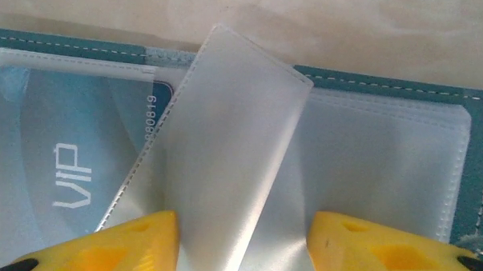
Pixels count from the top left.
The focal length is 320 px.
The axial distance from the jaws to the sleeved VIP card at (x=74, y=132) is 2.0 centimeters.
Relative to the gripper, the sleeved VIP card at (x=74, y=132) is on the left.
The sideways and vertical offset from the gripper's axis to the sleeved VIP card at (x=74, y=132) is 5.8 centimeters left and 2.1 centimeters up.
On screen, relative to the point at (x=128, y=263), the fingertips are higher.
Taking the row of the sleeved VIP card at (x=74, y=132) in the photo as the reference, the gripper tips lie below it.
